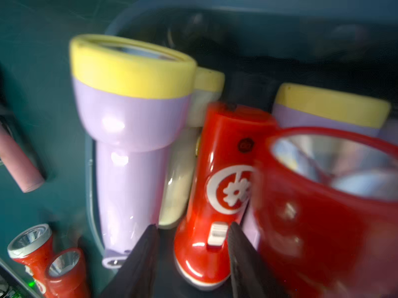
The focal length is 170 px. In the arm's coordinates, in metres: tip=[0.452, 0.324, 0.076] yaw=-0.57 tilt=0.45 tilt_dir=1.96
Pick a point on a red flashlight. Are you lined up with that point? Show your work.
Red flashlight: at (222, 180)
Where the gripper would land: (199, 231)
Gap right in the picture: about 0.013 m
Gap up in the picture: about 0.033 m
Picture right, in the arm's axes = (cos(yaw), sin(yaw)) = (cos(-0.57), sin(-0.57)) = (0.842, -0.540)
Picture up, in the arm's axes = (-sin(yaw), cos(yaw)) = (0.540, 0.842)
Move = gap right * picture right + gap up * picture up = 0.013 * (0.842, -0.540) + 0.033 * (0.540, 0.842) = (0.029, 0.021) m
Goal = tip + move = (0.452, 0.324) + (0.029, 0.021) = (0.481, 0.345) m
Distance to move = sqrt(0.029^2 + 0.021^2) = 0.036 m
Lined up (within 0.02 m)? 0.036 >= 0.02, so no
